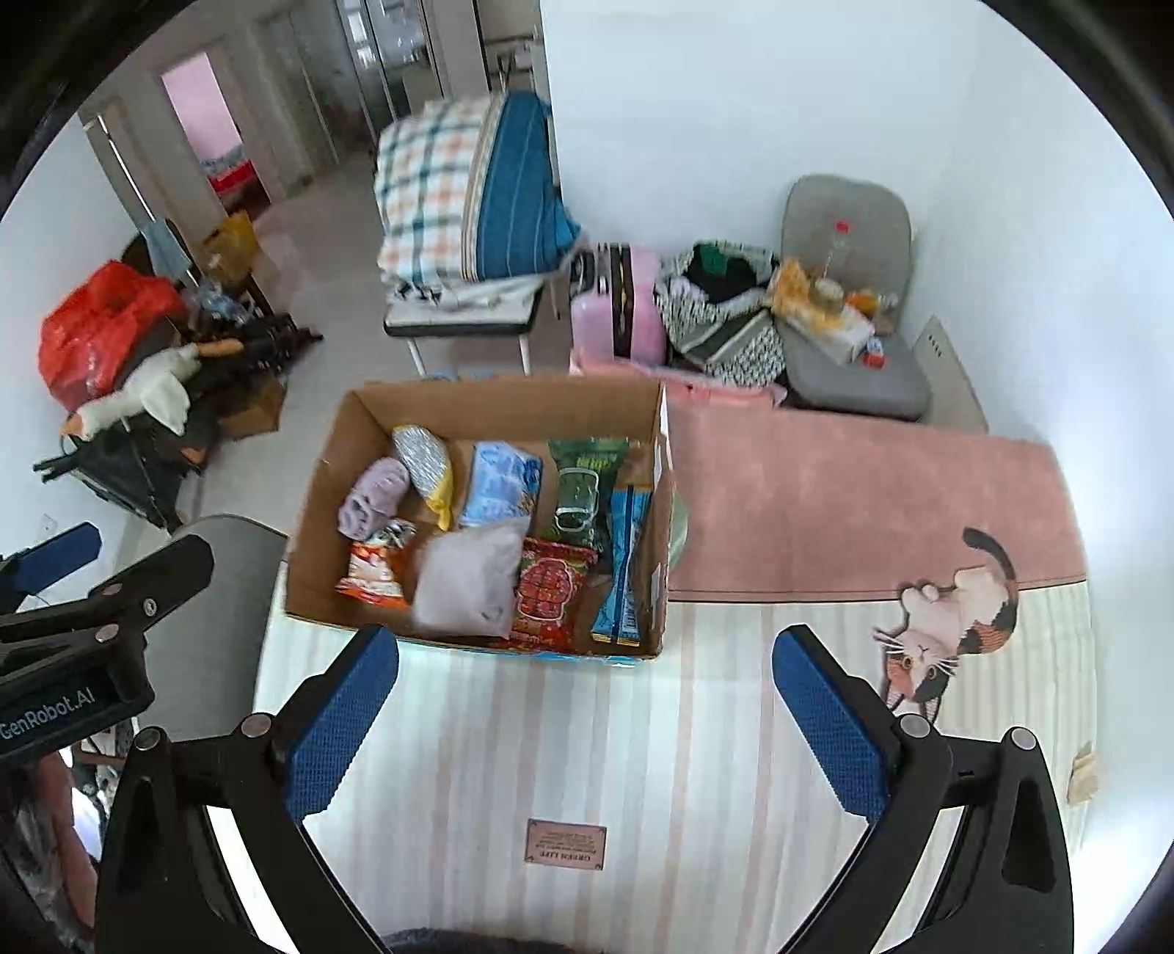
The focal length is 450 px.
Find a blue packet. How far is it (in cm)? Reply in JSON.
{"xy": [507, 475], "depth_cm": 46.3}
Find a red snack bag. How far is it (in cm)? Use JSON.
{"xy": [552, 577], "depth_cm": 41.0}
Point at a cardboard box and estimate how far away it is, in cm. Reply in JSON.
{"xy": [523, 412], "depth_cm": 47.5}
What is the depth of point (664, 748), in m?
0.374
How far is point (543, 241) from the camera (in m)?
0.974
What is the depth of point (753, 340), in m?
1.012
